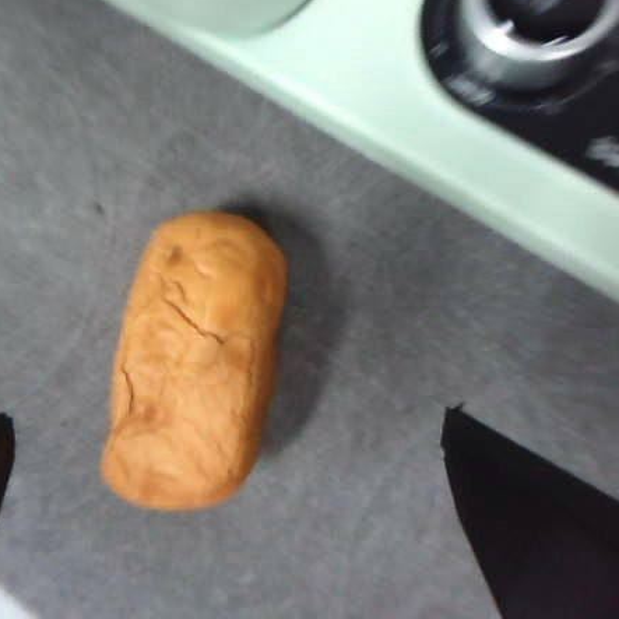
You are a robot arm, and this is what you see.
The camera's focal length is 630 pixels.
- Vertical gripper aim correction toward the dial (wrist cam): Up
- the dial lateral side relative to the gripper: Right
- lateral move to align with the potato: Left: 1.0 centimeters
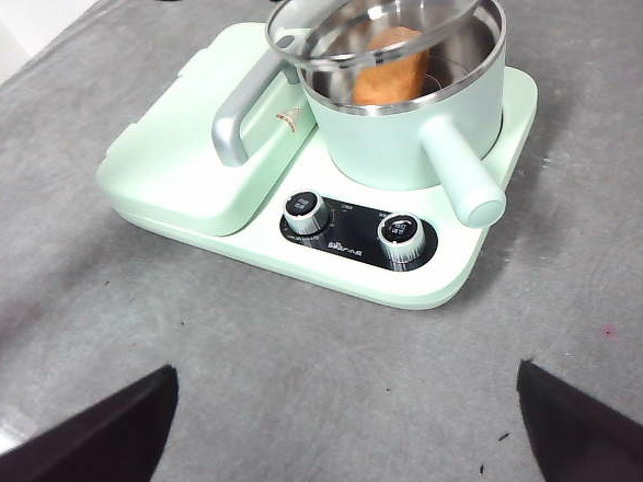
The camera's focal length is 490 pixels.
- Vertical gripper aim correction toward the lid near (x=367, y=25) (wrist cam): Up
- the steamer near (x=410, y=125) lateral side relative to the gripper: Right
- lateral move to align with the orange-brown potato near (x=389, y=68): Right: 3.0 centimeters
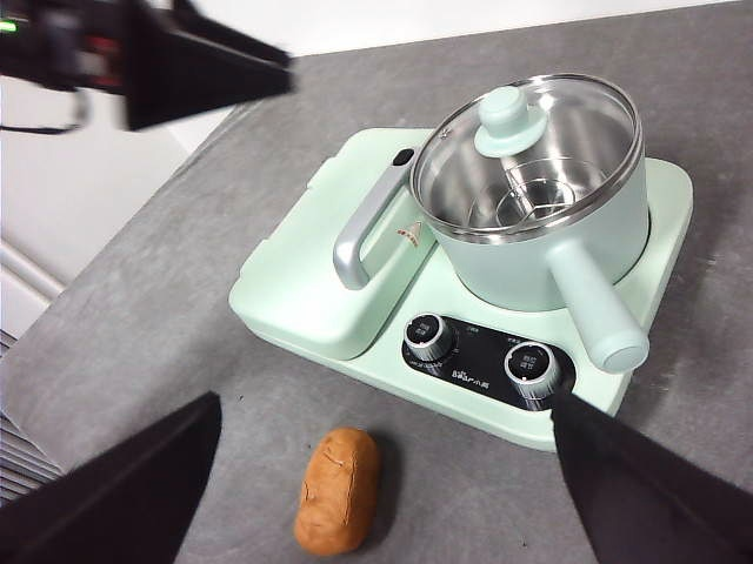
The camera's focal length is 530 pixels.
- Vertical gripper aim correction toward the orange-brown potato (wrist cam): Down
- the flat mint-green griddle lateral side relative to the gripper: Left
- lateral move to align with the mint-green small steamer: Right: 9.7 centimeters
